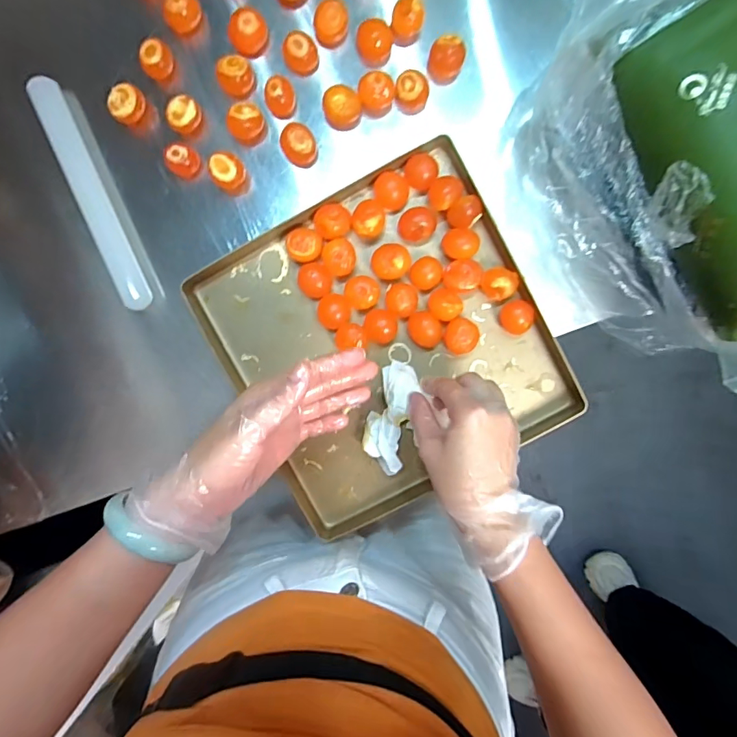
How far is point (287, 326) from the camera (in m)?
0.423
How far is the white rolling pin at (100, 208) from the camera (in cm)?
43.4
